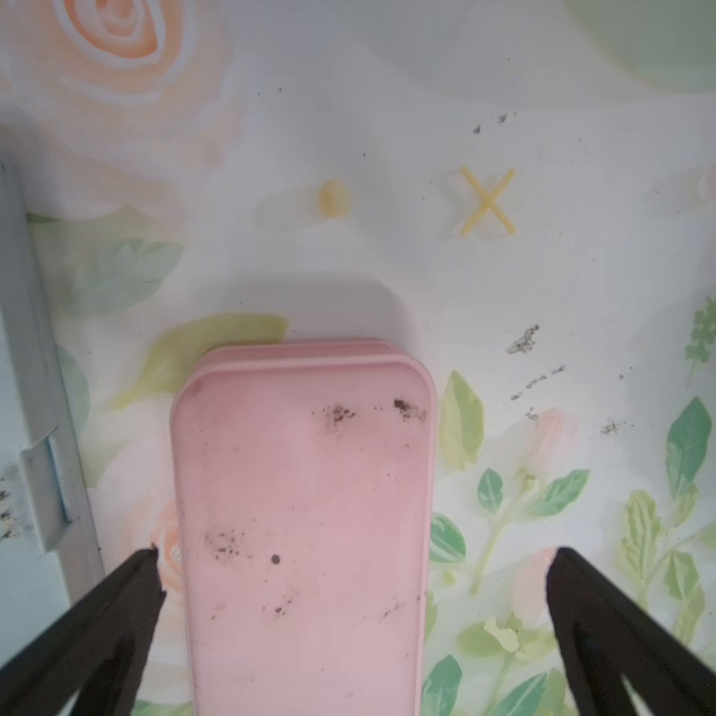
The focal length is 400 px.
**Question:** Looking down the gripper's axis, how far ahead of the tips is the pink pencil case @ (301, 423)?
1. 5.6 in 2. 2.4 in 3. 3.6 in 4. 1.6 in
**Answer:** 4. 1.6 in

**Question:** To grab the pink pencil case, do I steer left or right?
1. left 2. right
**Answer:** 1. left

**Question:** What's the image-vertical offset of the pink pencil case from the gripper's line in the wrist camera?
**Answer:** up by 0.4 in

